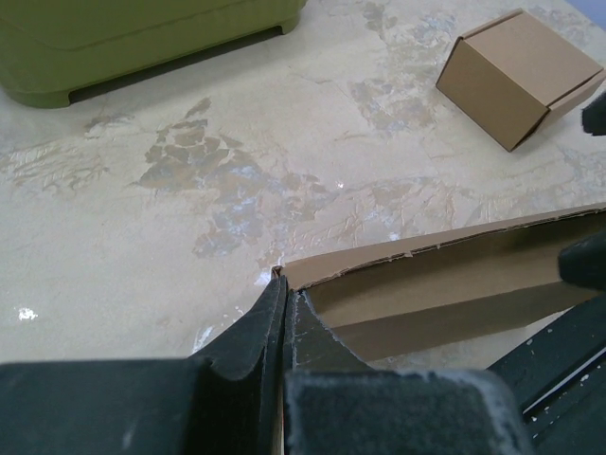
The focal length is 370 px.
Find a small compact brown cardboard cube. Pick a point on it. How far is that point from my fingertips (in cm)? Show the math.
Where the fingertips would meet: at (288, 291), depth ≈ 14.8 cm
Small compact brown cardboard cube: at (512, 73), depth ≈ 34.1 cm
Forward = object depth − fingertip depth = 34.1 − 14.8 = 19.3 cm
Right of the fingertips ≈ 19.8 cm
Down from the fingertips ≈ -17.1 cm
Total distance = √(forward² + right² + down²) = √(19.3² + 19.8² + (-17.1)²) = 32.5 cm
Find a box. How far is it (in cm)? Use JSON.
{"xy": [396, 298], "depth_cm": 15.4}
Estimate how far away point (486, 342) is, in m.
0.28
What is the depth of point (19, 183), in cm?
30.6
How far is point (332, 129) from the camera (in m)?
0.37
